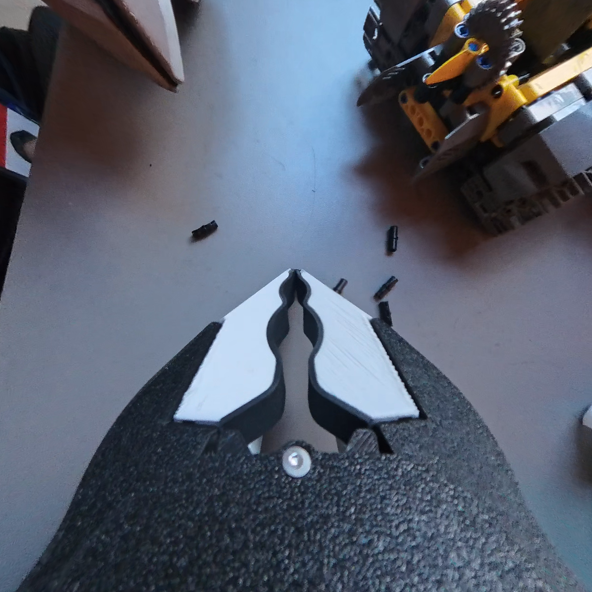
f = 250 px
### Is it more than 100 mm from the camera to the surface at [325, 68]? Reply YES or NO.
YES.

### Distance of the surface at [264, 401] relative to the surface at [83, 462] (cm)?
15.2

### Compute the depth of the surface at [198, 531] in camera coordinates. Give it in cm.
4.2

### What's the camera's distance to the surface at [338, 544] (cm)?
4.1

